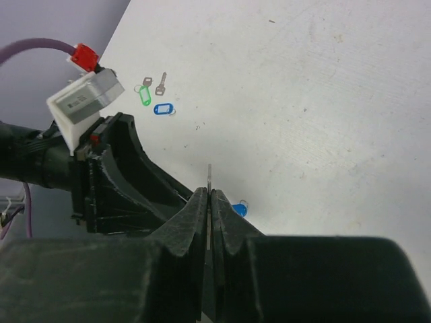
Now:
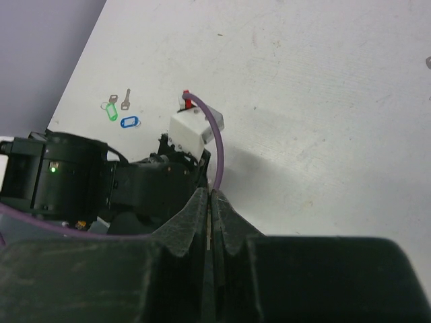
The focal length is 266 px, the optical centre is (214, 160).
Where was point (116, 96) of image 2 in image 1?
[150, 79]
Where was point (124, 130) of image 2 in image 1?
[158, 118]
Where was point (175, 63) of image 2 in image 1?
[218, 49]
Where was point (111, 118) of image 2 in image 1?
[144, 102]
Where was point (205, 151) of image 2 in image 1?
moved
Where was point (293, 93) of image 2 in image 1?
[352, 98]
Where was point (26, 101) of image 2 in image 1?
[57, 76]
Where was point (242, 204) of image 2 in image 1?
[281, 213]
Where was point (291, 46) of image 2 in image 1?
[355, 43]
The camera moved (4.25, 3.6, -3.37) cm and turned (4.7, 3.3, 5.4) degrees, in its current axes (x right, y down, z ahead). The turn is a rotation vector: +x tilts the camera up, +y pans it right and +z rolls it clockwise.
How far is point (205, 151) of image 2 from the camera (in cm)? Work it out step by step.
Same point in image 1: it moved, so can't triangulate
Depth ≈ 35.6 cm
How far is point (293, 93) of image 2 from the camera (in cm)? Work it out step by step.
Same point in image 1: (352, 98)
Lens distortion: small
Corrected for the turn = (352, 98) rotated by (-4.7, -3.3, -5.4) degrees = (326, 111)
Shift in x = 326 - 293 = 33 px
Pixels from centre = 326 - 214 = 112 px
Depth = (focal length · move right - pixels from centre · move ahead) / shift = (266 · 4.25 - 112 · (-3.37)) / 33 = (1130.5 - (-377.44)) / 33 = 1507.94 / 33 = 45.7 cm
